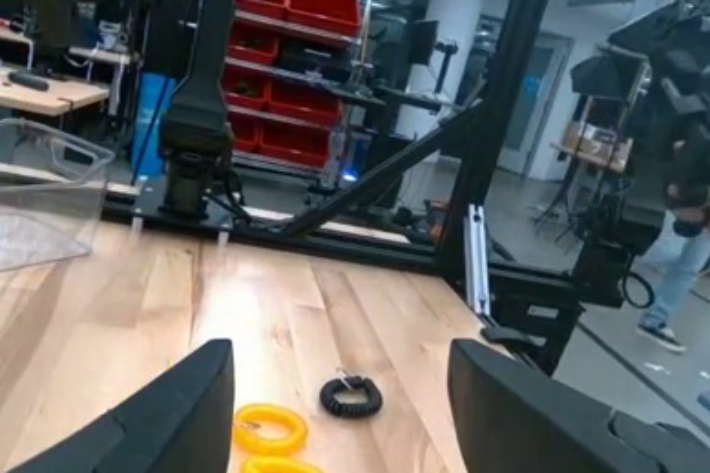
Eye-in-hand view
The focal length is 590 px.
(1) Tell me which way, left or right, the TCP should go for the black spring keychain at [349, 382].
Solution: right
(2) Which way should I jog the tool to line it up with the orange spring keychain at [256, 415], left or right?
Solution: left
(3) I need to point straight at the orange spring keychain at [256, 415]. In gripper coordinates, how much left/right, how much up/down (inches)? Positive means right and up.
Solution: -1.4, -7.4
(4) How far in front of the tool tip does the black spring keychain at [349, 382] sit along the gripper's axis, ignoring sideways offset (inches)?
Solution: 12.7
